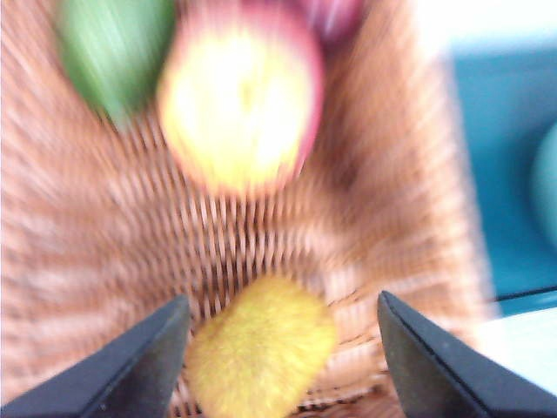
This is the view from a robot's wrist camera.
Operator: lateral/vertical alignment correction for the green fruit
(in centimeters) Count right and down as positive.
Robot: (-7.7, -7.6)
Operator: gripper-frame offset to the golden fruit, in centimeters? Positive means right and down and forward.
Robot: (-1.0, 3.9, 2.6)
Operator: how much further does the gripper need to advance to be level with the green fruit
(in centimeters)
Robot: 8.7
